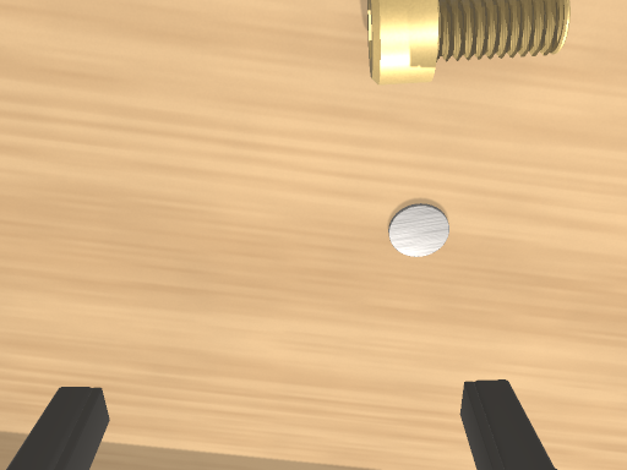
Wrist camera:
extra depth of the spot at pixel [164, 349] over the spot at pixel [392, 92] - 6 centimetres
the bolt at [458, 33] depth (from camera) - 17 centimetres
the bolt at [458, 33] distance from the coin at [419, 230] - 8 centimetres
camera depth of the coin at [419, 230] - 22 centimetres
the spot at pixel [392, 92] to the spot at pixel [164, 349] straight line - 15 centimetres
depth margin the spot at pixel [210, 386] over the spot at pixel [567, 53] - 8 centimetres
